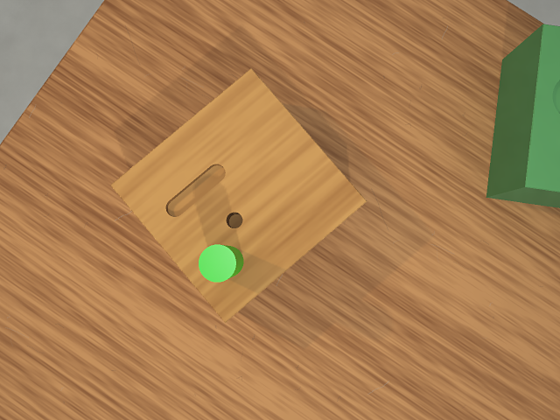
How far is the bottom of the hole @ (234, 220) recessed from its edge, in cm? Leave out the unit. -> 1.6
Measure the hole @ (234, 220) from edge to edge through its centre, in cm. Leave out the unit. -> 0.9
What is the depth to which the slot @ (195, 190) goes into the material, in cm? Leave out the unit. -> 0.5
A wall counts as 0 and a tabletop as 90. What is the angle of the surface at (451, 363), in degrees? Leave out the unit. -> 90
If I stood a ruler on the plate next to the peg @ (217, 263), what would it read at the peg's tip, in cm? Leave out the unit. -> 4.9
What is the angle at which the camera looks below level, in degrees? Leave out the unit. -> 86
